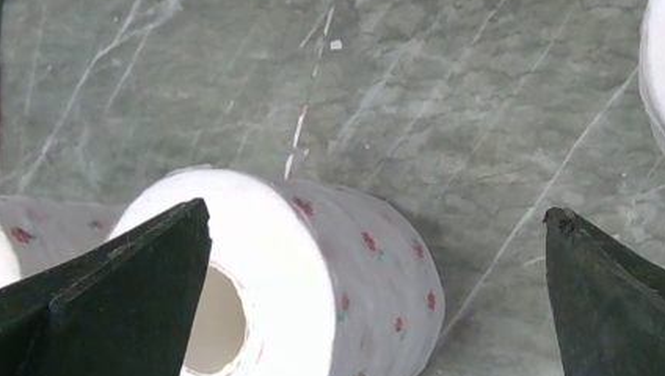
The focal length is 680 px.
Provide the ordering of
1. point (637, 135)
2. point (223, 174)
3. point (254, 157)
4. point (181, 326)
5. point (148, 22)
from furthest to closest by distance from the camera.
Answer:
point (148, 22) > point (254, 157) > point (637, 135) > point (223, 174) > point (181, 326)

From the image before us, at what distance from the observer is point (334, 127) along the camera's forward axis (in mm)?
371

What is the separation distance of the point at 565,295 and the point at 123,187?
355 millimetres

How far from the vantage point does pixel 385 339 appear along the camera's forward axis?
273 millimetres

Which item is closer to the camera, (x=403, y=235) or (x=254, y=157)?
(x=403, y=235)

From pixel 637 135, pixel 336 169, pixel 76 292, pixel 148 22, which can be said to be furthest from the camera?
pixel 148 22

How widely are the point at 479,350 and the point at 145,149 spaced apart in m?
0.235

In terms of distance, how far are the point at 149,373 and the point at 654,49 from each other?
0.162 meters

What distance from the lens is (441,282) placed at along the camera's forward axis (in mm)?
337

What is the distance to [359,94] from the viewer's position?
0.365 meters

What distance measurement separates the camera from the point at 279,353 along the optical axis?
9.60 inches

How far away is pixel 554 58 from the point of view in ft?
1.046

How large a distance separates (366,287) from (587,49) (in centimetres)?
15.9

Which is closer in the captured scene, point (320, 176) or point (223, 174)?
point (223, 174)

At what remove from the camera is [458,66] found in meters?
0.341

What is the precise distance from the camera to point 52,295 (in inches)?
3.84

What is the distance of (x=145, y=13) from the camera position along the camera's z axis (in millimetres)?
439

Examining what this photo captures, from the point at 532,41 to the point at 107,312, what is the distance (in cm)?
27.1

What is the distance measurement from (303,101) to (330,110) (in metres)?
0.018

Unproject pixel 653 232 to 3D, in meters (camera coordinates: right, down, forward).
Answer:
(0.144, 0.020, 0.294)

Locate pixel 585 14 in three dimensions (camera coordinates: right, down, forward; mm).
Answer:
(122, -83, 313)

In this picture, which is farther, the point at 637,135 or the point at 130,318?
the point at 637,135

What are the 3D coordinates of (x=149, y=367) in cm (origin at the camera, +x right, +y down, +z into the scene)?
(-3.1, 3.0, 12.1)
